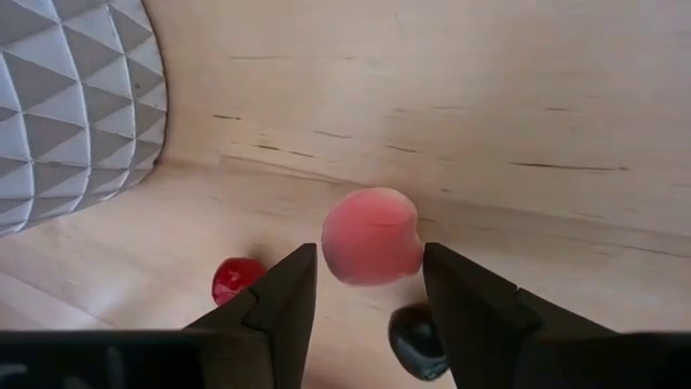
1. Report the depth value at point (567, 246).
About 101mm.
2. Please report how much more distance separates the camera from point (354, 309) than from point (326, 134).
About 22mm.
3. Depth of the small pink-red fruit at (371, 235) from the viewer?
About 102mm.
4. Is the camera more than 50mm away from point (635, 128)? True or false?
True.
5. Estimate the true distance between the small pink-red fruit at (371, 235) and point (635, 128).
About 72mm.
